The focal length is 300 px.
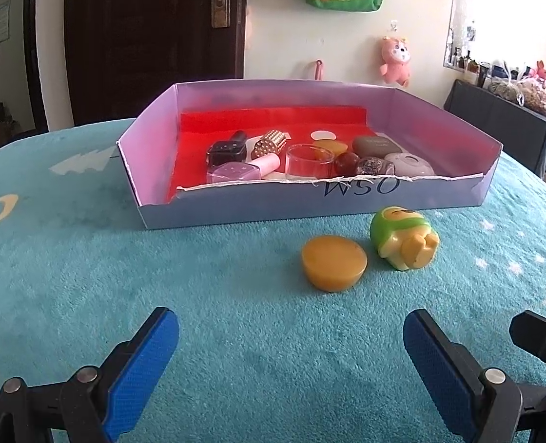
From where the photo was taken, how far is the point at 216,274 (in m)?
0.175

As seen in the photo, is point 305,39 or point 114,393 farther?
point 305,39

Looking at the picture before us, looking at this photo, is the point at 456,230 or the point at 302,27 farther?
the point at 302,27

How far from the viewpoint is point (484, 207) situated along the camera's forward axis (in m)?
0.250

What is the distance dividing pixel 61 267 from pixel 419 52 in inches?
62.96

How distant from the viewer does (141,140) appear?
207 mm

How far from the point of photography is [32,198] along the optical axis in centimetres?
24.6

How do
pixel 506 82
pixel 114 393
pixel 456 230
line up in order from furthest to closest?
pixel 506 82 → pixel 456 230 → pixel 114 393

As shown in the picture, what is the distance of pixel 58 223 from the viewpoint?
0.696 ft

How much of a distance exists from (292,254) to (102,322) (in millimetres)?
124

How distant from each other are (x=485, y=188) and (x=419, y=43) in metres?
1.362

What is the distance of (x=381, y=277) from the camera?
0.175 metres

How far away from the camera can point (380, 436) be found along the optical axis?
3.79 inches

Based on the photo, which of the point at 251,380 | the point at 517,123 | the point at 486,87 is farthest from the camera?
the point at 486,87

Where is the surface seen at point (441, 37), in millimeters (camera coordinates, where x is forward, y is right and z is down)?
(1145, 844, -951)

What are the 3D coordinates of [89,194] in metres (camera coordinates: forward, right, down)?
(0.249, -0.175, -0.026)

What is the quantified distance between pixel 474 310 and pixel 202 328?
160 mm

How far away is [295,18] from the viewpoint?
1074 millimetres

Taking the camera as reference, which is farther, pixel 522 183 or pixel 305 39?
pixel 305 39

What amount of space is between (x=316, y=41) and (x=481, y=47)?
987 mm

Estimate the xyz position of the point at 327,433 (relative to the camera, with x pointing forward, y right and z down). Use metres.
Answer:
(0.100, 0.021, 0.087)

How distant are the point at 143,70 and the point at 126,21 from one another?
0.720 ft

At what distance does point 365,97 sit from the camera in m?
0.388
